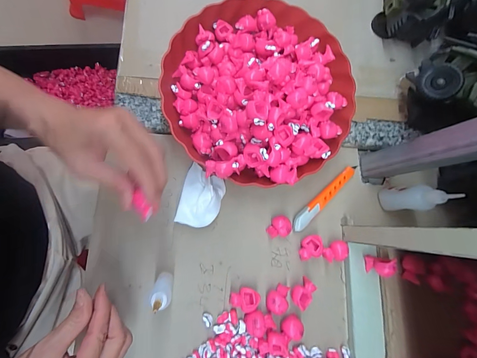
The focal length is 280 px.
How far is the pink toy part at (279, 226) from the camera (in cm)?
35.3
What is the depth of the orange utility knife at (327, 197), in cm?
37.3
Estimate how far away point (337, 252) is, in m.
0.35
